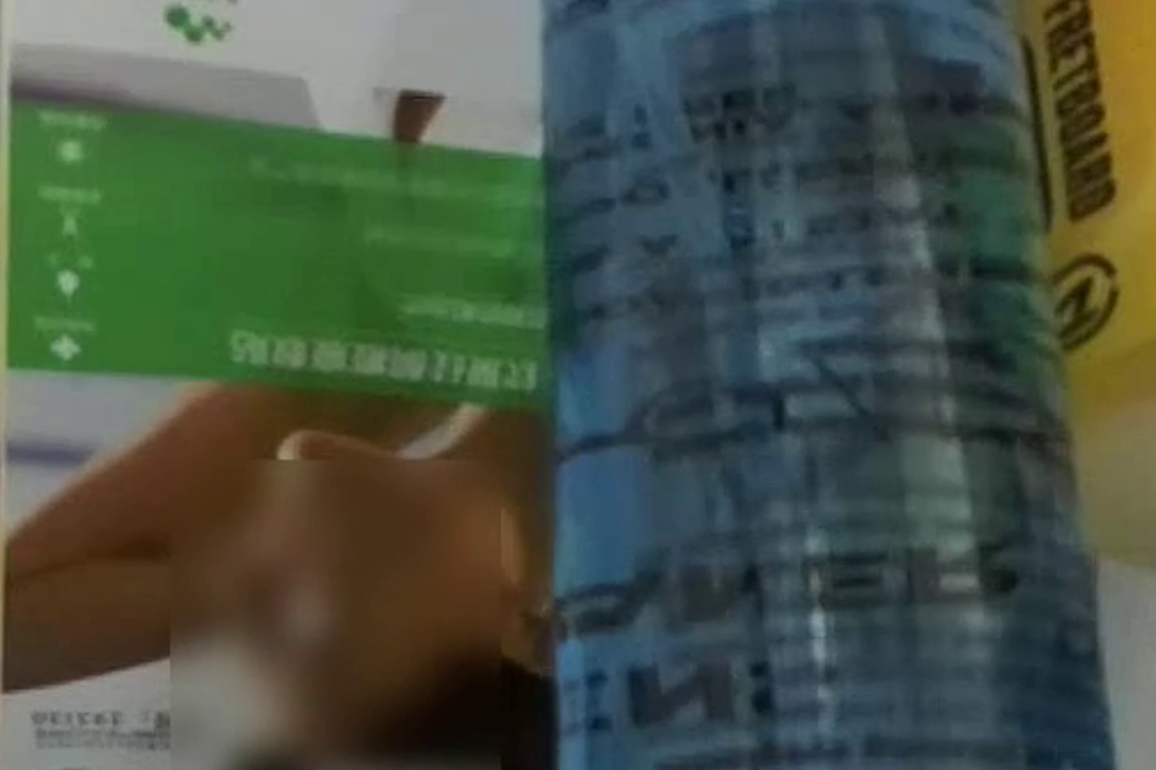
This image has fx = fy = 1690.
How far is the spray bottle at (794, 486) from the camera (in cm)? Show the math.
Real size ≈ 4.3 cm
Opposite edges: (557, 500), (1069, 470)
Apparent size = √((1069 - 557)² + (500 - 470)²) = 513 px
Distance from the camera = focal length · real size / apparent size = 1690 · 4.3 / 513 = 14.2 cm
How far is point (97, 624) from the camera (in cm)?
26.1
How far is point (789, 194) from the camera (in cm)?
14.3
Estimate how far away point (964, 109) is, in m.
0.15
